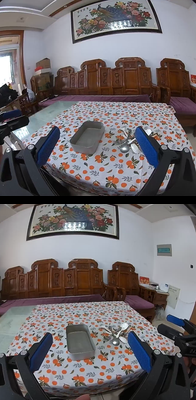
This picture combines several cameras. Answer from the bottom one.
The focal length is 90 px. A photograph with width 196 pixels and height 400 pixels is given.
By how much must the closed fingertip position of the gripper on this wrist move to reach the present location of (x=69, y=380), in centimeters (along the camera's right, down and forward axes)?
(-8.8, 25.4, 11.3)

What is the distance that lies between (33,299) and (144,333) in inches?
62.47

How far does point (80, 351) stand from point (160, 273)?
2.293m

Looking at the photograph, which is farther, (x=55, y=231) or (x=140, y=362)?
(x=55, y=231)

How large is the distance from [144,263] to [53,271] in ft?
6.419

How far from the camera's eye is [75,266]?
1530 millimetres

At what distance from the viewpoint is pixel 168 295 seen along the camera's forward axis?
1582 millimetres

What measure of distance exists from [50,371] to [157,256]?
8.728ft

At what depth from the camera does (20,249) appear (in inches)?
43.61

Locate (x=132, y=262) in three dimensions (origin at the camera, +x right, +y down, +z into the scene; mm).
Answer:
(750, -857, 1786)

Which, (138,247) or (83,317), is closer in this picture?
(83,317)

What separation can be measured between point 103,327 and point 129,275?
151.7 centimetres

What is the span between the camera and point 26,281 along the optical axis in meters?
1.298

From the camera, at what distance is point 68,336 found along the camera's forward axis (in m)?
0.483

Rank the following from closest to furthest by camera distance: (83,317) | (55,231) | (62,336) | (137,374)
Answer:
1. (137,374)
2. (62,336)
3. (83,317)
4. (55,231)

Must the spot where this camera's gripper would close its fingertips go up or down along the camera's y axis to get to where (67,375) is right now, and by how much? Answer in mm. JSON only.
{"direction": "down", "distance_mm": 244}

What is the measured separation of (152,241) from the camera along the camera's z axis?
1.700 metres

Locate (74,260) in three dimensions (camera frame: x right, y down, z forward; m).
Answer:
(-0.397, -0.738, 1.477)

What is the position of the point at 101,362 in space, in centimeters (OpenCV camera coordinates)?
(2.0, 26.4, 34.7)

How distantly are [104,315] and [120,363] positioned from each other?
44.8cm

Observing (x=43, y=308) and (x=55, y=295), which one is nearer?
(x=43, y=308)

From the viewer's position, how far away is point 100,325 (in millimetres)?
621

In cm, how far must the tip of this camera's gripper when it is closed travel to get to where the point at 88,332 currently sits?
40.9

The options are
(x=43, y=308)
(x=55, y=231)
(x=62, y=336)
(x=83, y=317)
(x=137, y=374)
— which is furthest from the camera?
(x=55, y=231)

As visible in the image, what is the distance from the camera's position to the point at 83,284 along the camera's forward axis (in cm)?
159.1

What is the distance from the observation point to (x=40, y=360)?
66 mm

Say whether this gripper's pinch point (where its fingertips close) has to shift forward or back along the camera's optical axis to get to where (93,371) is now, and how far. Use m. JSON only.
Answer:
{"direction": "forward", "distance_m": 0.169}
